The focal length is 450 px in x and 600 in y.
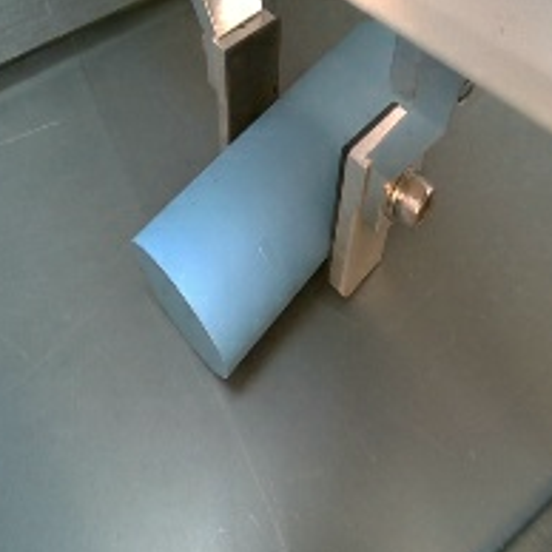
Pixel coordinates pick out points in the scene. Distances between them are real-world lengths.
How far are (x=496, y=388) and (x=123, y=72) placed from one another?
0.170m

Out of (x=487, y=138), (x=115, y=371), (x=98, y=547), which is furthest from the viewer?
(x=487, y=138)

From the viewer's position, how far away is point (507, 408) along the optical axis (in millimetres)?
123

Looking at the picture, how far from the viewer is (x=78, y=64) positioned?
19.7 cm

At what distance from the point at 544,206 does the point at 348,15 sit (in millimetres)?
103

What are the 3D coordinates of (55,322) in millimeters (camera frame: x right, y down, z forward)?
(-71, 11, 141)

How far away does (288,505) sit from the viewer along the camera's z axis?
0.115 m

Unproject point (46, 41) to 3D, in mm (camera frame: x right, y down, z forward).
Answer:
(-98, -76, 191)

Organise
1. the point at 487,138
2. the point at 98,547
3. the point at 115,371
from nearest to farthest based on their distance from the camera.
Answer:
the point at 98,547, the point at 115,371, the point at 487,138

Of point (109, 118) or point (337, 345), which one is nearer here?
point (337, 345)

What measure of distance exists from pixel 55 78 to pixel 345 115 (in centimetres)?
13.1

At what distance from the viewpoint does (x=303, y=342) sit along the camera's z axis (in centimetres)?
13.4

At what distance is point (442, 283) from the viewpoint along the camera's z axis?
0.141 metres

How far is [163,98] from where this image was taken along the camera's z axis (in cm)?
18.4

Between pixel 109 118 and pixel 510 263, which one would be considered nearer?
pixel 510 263

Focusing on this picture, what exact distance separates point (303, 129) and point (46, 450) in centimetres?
10.4

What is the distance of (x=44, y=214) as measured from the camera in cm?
16.1

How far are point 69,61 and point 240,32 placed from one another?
0.101 metres

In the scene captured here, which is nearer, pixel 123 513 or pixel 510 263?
pixel 123 513

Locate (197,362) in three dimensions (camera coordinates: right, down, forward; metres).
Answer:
(-0.023, 0.020, 0.133)

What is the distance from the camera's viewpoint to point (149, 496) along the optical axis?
0.383ft

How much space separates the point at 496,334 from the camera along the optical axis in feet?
0.436

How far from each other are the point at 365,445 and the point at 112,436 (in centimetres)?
7.1
